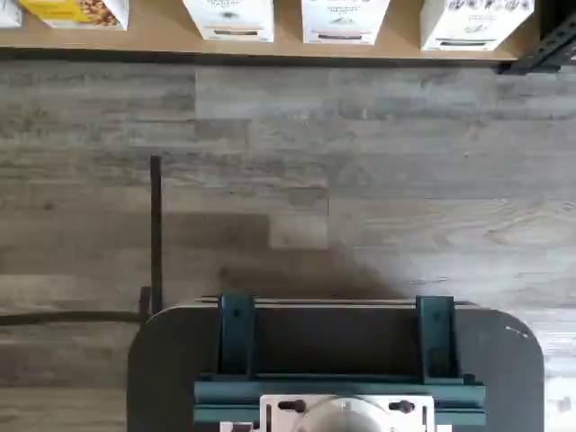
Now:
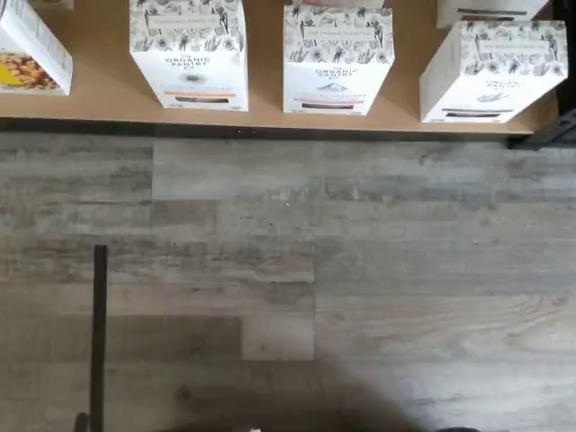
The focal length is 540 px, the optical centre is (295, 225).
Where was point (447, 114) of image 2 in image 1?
[441, 43]
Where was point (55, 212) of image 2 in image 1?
[117, 129]
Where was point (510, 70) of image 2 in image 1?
[486, 6]
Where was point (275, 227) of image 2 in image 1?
[297, 142]
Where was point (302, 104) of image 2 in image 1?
[319, 36]
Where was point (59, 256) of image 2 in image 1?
[123, 165]
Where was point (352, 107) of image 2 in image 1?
[360, 37]
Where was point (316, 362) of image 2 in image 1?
[329, 251]
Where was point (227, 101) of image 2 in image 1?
[256, 33]
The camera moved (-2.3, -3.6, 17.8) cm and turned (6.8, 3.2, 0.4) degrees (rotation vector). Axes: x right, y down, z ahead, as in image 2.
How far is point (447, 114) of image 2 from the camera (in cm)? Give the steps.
In image 1: (441, 43)
Lens distortion: small
With the camera's turn undone = (441, 43) rotated by (-6.8, -3.2, -0.4) degrees = (404, 113)
Parallax in x = 404 - 447 = -43 px
Pixels from centre = 404 - 295 = 109 px
Depth = (focal length * move right - pixels from centre * move ahead) / parallax = (540 * (-2.3) - 109 * 17.8) / (-43) = (-1242 - 1940.2) / (-43) = -3182.2 / (-43) = 74.0 cm
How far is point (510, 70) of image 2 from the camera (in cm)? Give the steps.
In image 1: (486, 6)
Lens distortion: small
With the camera's turn undone = (486, 6) rotated by (-6.8, -3.2, -0.4) degrees = (445, 79)
Parallax in x = 445 - 510 = -65 px
Pixels from centre = 445 - 295 = 150 px
Depth = (focal length * move right - pixels from centre * move ahead) / parallax = (540 * (-2.3) - 150 * 17.8) / (-65) = (-1242 - 2670) / (-65) = -3912 / (-65) = 60.2 cm
